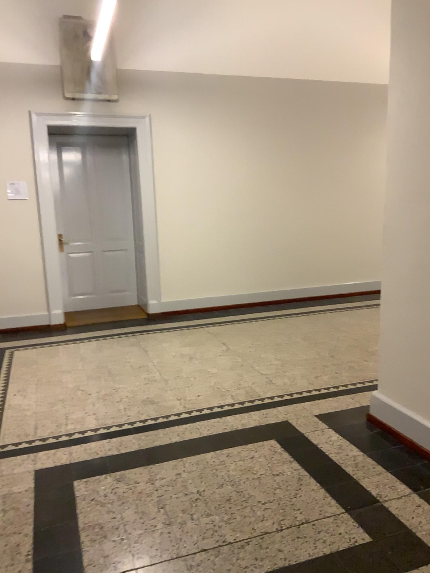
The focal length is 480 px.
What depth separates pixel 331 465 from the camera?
2656 millimetres

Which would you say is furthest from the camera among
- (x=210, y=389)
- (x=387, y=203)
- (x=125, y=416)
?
(x=210, y=389)

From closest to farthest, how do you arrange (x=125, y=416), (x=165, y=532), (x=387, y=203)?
(x=165, y=532) → (x=387, y=203) → (x=125, y=416)

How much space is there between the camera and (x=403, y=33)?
2.73 m

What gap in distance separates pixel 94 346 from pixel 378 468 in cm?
313

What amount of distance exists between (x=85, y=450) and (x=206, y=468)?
0.77 metres

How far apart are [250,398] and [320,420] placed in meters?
0.58

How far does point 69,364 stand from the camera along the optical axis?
173 inches

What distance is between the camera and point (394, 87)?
2775 mm

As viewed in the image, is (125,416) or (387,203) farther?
(125,416)

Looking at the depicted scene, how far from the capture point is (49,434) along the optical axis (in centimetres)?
309

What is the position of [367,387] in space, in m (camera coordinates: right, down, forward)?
(1.20, 0.84, 3.76)

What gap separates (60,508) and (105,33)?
355 centimetres

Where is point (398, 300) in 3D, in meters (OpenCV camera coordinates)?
(1.12, 0.12, 2.90)

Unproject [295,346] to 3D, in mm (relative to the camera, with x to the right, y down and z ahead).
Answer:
(810, 663, 4746)

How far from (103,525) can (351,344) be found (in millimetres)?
3256

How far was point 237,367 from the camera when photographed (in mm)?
4234

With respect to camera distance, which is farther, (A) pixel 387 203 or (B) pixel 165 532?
(A) pixel 387 203

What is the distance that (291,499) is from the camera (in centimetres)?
237

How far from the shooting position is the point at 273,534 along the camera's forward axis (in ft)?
6.98

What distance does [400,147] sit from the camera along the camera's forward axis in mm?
2736

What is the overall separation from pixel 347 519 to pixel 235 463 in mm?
695
